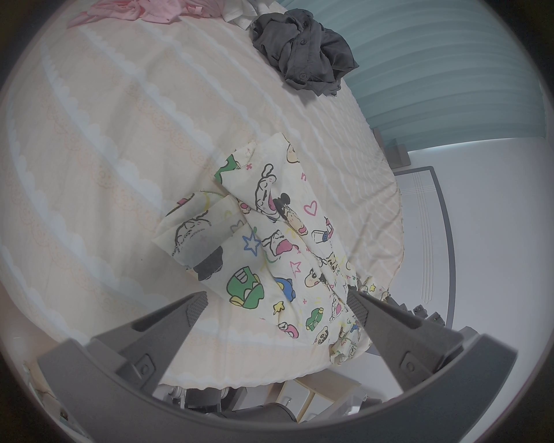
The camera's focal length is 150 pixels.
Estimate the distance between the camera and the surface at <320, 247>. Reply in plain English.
Measured from the camera, the surface at <320, 247> is 23.5 cm away.

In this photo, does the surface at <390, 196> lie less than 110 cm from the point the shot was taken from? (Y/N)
Y

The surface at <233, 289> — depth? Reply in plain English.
The estimated depth of the surface at <233, 289> from the camera is 14.0 cm.

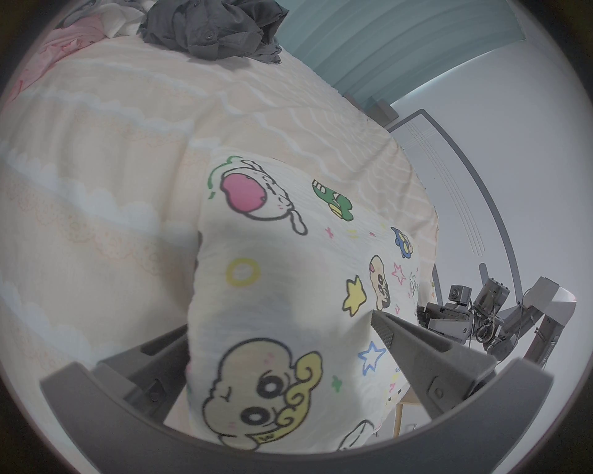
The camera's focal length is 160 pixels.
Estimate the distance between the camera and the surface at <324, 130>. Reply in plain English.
Measured from the camera, the surface at <324, 130> is 28.7 cm away.

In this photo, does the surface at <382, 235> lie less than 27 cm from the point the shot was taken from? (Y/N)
Y

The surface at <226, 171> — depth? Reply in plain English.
The estimated depth of the surface at <226, 171> from the camera is 7.8 cm.

